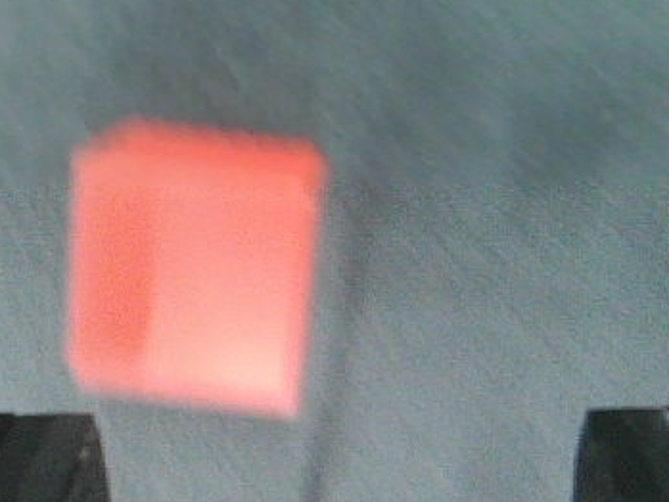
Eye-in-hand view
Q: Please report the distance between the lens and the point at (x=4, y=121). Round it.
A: The camera is 17 centimetres from the point at (x=4, y=121).
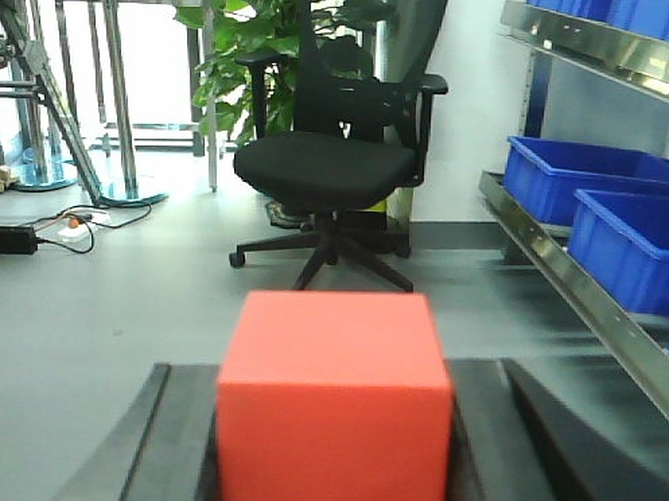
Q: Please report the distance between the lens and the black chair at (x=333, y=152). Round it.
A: The camera is 202 centimetres from the black chair at (x=333, y=152).
